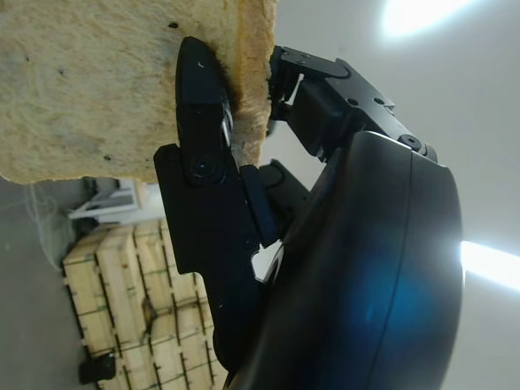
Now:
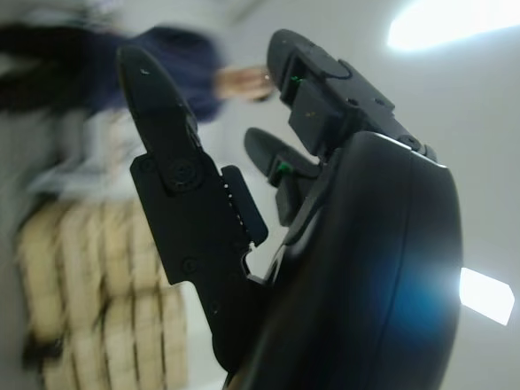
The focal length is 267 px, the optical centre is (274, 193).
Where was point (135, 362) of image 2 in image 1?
[183, 370]
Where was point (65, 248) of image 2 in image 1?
[109, 266]
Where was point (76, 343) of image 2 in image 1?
[127, 355]
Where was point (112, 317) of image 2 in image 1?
[157, 329]
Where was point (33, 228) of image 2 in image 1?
[78, 250]
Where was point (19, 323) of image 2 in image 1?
[74, 338]
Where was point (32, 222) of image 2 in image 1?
[78, 245]
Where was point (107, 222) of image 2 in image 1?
[144, 238]
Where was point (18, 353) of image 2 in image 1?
[74, 368]
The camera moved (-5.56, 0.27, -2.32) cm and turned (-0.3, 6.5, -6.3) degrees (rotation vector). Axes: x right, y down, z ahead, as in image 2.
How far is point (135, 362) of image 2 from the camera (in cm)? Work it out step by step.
In image 1: (183, 370)
Lens distortion: small
Corrected for the turn = (183, 370) rotated by (0.3, -6.5, 6.3) degrees = (128, 364)
Shift in x = 128 - 135 = -7 px, too small to triangulate
Depth by eye ≈ 295.8 cm
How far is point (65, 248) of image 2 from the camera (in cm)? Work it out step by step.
In image 1: (109, 266)
Lens distortion: small
Corrected for the turn = (109, 266) rotated by (0.3, -6.5, 6.3) degrees = (56, 249)
Shift in x = 56 - 65 = -9 px, too small to triangulate
Depth by eye ≈ 244.0 cm
